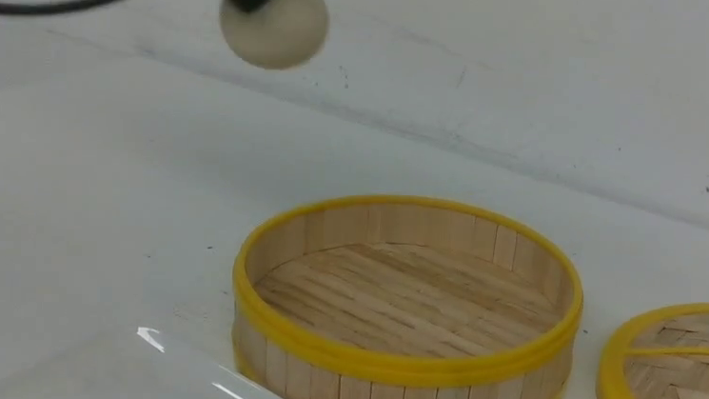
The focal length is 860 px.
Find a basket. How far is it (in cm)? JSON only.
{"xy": [409, 296], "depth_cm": 58.9}
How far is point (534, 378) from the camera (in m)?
0.493
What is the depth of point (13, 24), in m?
1.203
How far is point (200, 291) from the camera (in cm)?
62.9
